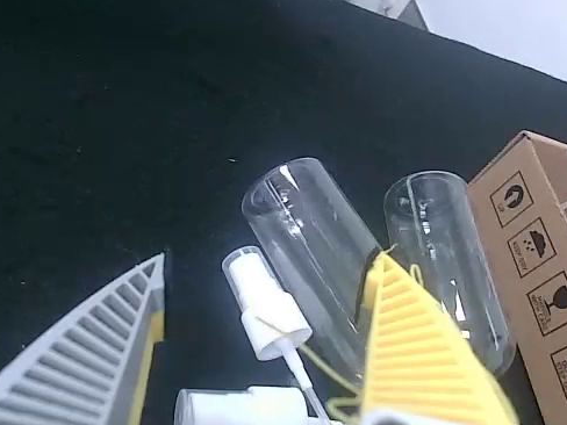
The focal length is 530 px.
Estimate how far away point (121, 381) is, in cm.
9.1
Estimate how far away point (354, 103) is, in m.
0.330
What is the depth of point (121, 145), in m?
0.243
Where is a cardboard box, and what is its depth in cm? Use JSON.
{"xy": [560, 312], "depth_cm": 22.8}
